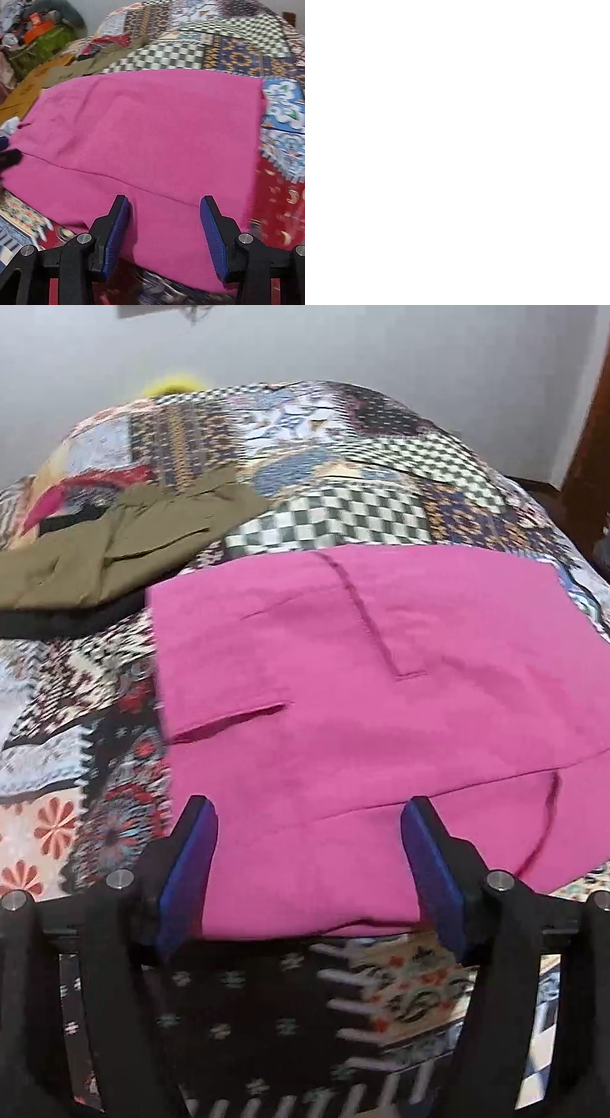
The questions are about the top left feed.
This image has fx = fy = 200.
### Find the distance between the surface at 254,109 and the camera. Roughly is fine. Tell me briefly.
Estimated at 20 centimeters.

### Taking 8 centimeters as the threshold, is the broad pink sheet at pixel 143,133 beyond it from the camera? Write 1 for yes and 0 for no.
1

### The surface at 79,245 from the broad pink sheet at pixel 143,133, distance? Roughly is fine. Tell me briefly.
12 centimeters or so.

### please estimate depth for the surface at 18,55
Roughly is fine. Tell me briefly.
Depth: 132 centimeters.

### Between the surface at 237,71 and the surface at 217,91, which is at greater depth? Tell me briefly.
Looks like the surface at 237,71.

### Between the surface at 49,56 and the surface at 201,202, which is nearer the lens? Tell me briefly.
Pretty sure it's the surface at 201,202.

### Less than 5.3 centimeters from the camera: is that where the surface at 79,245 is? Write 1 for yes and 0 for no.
0

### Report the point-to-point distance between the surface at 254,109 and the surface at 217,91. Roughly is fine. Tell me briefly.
Best guess: 5 centimeters.

